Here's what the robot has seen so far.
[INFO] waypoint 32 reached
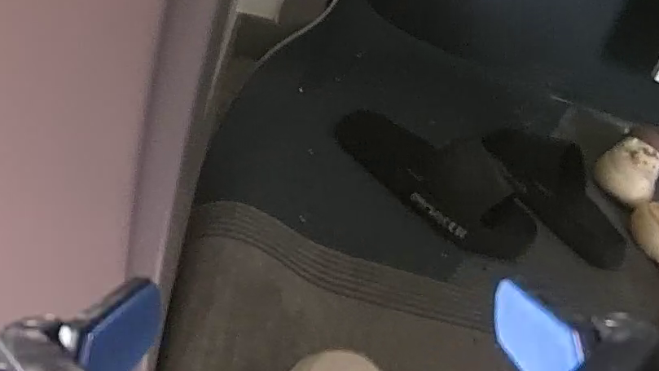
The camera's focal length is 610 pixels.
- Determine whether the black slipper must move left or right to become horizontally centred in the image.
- Left.
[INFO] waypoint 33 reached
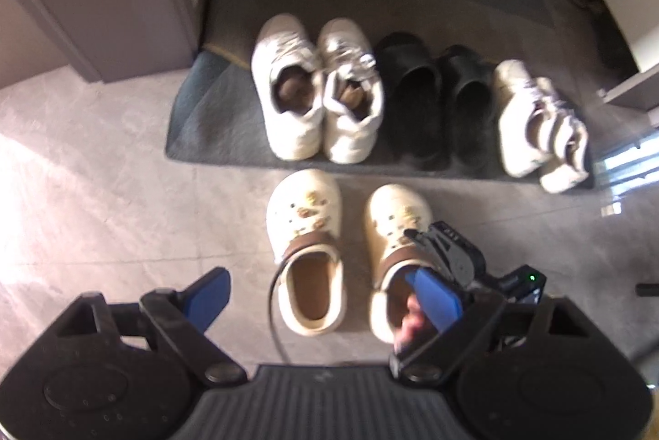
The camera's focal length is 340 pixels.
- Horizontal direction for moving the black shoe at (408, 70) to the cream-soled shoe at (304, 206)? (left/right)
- Left.
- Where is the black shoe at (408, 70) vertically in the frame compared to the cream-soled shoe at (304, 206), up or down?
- Up.
